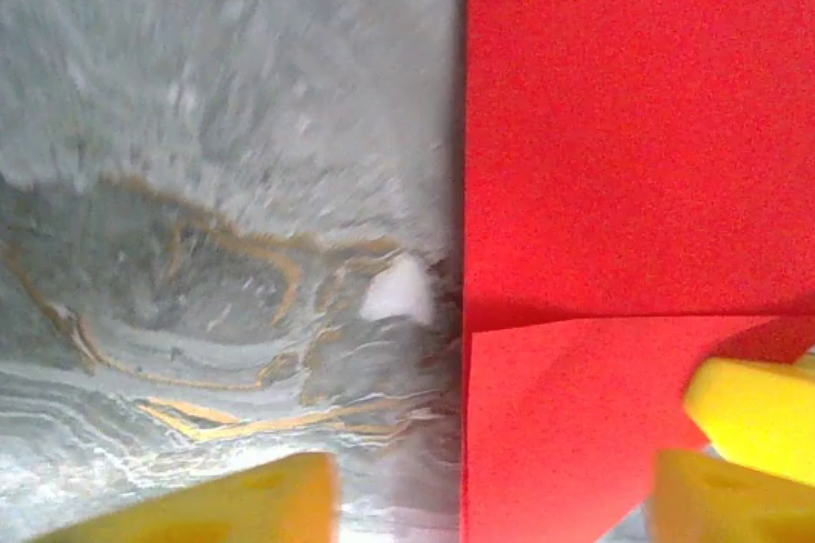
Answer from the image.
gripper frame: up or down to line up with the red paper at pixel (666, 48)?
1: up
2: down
1
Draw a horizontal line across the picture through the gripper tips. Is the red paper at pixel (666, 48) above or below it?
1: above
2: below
1
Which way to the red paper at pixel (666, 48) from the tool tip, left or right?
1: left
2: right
2
